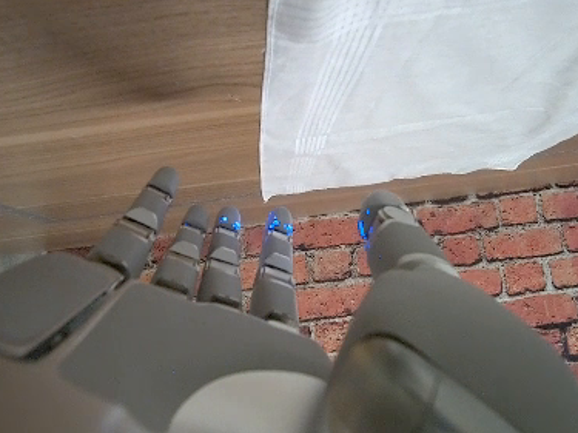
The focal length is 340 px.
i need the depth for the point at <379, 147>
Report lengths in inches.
I'd say 15.2 in.

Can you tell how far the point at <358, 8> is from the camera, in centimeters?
The point at <358, 8> sits about 17.8 cm away.

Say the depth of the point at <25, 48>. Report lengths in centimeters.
Roughly 15.7 cm from the viewpoint.

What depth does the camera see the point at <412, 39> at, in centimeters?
Roughly 21.0 cm from the viewpoint.

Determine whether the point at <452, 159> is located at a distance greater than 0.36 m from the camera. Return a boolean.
true

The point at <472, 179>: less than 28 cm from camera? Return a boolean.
false

